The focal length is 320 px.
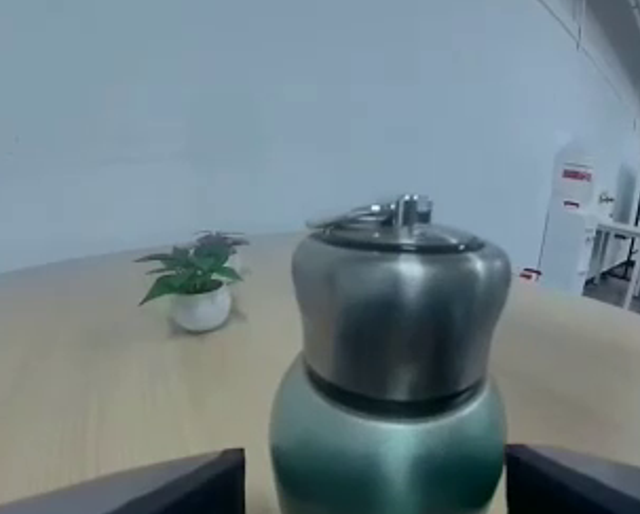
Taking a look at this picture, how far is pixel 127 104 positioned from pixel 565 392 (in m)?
1.037

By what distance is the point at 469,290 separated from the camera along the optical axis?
0.248 feet

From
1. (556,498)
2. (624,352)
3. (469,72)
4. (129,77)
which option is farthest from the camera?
(469,72)

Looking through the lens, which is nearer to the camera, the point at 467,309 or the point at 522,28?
the point at 467,309

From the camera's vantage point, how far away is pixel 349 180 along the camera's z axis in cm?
113.1

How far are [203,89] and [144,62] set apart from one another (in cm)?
17.3

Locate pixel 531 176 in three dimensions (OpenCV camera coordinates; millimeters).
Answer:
(1352, -563, 1779)

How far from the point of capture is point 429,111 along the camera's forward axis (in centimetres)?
125.3

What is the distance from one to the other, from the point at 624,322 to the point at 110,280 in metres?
0.876

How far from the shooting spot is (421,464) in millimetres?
73

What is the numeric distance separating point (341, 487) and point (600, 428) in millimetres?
235

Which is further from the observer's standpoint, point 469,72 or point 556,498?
point 469,72

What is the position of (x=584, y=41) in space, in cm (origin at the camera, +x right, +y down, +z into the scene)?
(214.2, -196.9, 191.2)

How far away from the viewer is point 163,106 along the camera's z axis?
80.6cm

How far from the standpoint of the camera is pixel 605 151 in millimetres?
2491

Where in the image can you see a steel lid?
(402,297)

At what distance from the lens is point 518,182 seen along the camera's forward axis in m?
1.714

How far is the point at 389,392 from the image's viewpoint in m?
0.078
